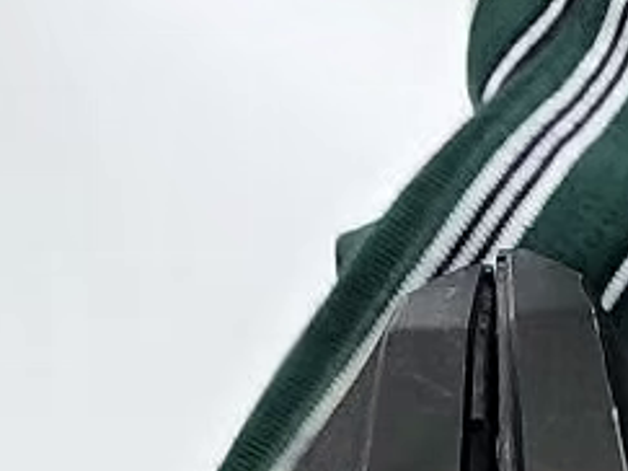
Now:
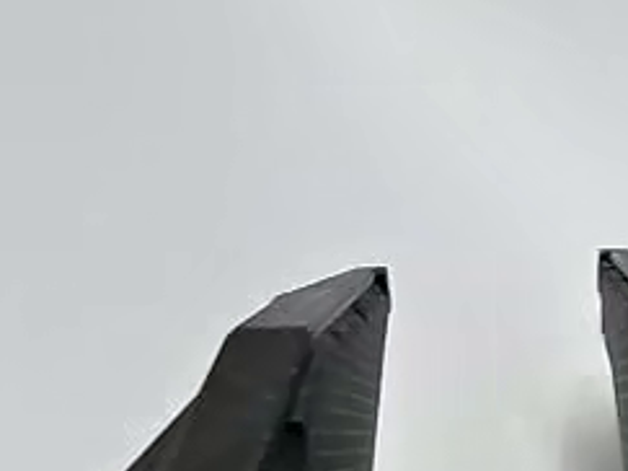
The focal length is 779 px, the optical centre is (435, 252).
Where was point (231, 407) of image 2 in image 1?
on the gripper
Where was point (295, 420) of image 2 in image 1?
on the gripper
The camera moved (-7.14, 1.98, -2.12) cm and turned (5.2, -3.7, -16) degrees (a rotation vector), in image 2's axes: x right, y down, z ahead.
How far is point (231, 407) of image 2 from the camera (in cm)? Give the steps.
In image 1: it moves with the camera, so can't triangulate
Estimated depth ~ 6.5 cm
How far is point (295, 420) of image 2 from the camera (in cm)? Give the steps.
In image 1: it moves with the camera, so can't triangulate
Estimated depth ~ 6.6 cm
